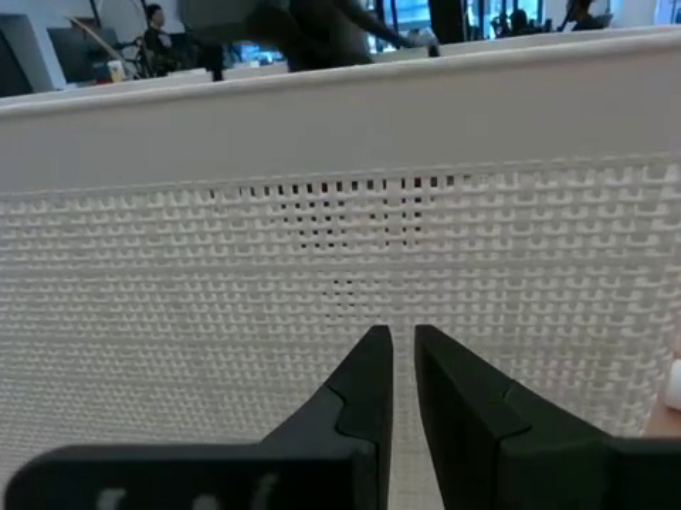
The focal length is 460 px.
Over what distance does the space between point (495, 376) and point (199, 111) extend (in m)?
0.09

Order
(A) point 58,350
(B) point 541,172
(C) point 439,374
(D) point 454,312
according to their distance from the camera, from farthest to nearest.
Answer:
(A) point 58,350, (D) point 454,312, (B) point 541,172, (C) point 439,374

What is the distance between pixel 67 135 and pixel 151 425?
0.11m

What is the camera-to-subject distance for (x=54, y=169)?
131 mm

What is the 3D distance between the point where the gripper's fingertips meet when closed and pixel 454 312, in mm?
26

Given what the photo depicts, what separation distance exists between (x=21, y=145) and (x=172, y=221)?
45 mm

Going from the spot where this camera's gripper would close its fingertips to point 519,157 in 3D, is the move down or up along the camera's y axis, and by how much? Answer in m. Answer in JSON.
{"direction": "up", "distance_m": 0.042}

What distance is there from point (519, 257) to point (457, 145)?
35 millimetres

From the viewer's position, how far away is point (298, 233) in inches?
4.86

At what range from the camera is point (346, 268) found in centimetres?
12.7

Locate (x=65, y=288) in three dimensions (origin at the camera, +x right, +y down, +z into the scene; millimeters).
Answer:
(-91, 11, 154)

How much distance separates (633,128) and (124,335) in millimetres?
160

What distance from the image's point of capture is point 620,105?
92 mm

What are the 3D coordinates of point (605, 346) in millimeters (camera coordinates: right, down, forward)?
(73, 25, 123)

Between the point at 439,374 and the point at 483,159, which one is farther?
the point at 483,159

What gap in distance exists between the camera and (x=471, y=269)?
0.393 ft

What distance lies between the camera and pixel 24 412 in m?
0.19

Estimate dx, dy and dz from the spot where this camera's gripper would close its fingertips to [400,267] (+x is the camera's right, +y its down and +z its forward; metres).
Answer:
(0.003, -0.017, 0.015)

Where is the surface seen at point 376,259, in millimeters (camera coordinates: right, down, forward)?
(10, 1, 124)

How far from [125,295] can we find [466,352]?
11.2 cm

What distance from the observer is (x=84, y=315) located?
0.16 m

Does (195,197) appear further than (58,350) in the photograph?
No

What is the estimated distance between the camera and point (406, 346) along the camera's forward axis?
136 mm

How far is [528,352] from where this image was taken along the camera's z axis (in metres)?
0.13

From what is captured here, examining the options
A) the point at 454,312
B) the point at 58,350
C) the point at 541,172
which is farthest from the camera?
the point at 58,350

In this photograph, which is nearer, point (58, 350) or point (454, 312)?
point (454, 312)

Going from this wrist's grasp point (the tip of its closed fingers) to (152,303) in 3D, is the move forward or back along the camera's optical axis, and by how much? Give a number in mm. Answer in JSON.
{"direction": "forward", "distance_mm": 39}
